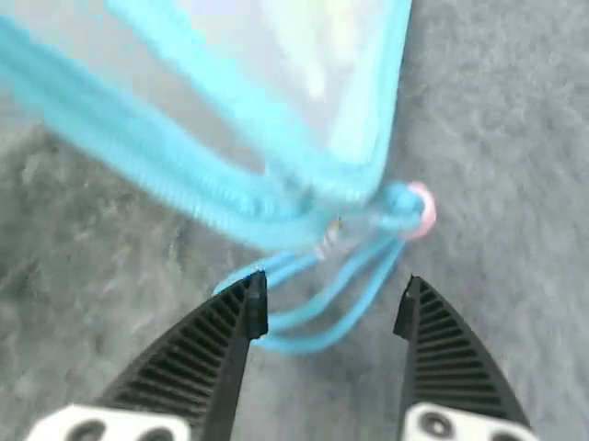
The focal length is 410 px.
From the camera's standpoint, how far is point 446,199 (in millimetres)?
202

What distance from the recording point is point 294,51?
197mm

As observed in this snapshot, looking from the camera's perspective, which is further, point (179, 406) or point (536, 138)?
point (536, 138)

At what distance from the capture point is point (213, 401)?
0.272 feet

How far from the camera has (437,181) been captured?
0.665ft

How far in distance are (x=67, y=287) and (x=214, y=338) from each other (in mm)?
92

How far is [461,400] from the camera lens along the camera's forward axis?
8.3 centimetres

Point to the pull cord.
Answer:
(304, 343)

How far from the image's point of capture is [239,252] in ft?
0.58

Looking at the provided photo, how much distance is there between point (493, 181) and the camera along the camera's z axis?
8.20 inches

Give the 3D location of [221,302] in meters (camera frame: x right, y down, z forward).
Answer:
(-0.022, 0.022, 0.113)

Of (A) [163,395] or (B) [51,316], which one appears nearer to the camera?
(A) [163,395]

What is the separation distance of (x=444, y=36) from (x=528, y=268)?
0.13 m

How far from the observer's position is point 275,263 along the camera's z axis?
17.9cm

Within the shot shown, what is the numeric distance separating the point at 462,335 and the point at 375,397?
8.9 centimetres

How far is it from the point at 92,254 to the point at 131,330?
34 millimetres

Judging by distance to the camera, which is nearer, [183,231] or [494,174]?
[183,231]

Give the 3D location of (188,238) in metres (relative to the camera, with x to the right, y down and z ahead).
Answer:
(-0.048, 0.007, 0.174)
